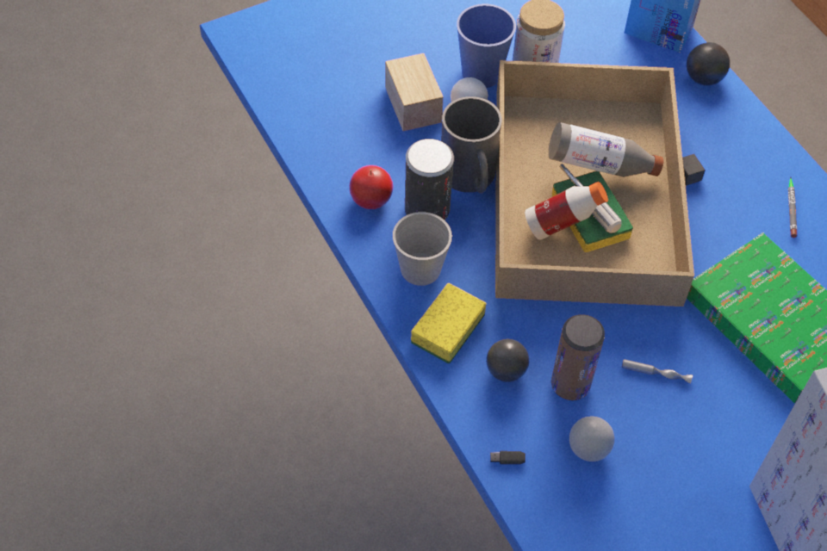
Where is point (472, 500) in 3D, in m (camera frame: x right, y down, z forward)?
(0.116, 0.444, 2.484)

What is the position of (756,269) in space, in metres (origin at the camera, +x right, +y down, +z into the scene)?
(0.473, -0.008, 1.735)

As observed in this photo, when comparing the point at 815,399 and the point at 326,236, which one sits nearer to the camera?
the point at 815,399

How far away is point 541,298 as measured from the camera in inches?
68.44

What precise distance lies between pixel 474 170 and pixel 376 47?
32.9cm

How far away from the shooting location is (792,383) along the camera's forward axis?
1.639 metres

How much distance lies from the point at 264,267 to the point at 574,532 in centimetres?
139.0

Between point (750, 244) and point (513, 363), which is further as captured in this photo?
point (750, 244)

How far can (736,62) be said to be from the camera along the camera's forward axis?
3175 millimetres

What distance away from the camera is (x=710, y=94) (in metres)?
1.967

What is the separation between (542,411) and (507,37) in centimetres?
61.5

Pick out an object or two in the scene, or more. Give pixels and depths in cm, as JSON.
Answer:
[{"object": "cup", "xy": [485, 32], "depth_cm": 195.6}, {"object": "book", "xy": [767, 312], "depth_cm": 169.6}]

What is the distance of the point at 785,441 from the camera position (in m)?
1.457

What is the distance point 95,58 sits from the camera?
3.137 meters

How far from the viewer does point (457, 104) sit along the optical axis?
1.800 meters

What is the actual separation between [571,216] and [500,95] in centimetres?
23.2

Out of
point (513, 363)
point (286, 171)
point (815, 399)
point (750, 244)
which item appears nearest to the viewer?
point (815, 399)

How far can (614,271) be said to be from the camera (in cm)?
168.0
